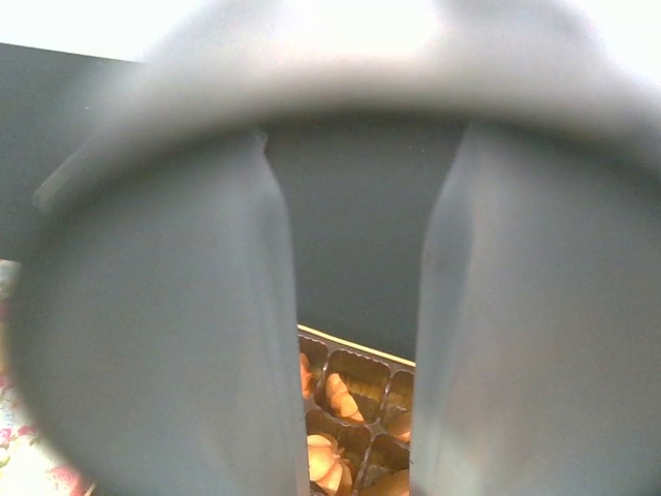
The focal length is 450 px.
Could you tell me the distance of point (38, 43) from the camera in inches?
26.92

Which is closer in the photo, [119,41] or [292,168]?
[292,168]

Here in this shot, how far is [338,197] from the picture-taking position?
1.537ft

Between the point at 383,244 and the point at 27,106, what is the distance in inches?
18.71

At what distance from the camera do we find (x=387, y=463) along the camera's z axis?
25.9 cm

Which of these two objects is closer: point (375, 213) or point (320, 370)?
point (320, 370)

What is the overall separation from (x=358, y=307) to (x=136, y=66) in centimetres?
49.5

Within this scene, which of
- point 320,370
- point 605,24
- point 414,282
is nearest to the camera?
point 320,370

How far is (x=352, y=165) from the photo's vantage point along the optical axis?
0.503 m

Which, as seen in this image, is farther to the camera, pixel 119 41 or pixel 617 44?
pixel 119 41

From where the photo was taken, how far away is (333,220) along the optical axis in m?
0.445

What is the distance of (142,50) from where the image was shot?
25.74 inches

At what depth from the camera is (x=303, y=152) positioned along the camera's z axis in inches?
20.33

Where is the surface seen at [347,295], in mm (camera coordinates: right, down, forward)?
(15, 41, 387)

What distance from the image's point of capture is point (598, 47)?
20.28 inches

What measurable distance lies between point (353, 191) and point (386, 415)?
26.0cm

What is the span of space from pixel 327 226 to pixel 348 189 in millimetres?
59

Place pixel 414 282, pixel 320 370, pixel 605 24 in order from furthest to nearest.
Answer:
1. pixel 605 24
2. pixel 414 282
3. pixel 320 370

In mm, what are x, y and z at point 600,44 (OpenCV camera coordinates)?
(321, -242, 512)

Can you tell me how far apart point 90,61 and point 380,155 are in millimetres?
442

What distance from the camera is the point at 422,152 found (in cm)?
51.9

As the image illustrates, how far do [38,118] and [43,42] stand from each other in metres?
0.218

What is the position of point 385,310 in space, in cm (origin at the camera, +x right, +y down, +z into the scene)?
(4.7, 5.3, 37.7)
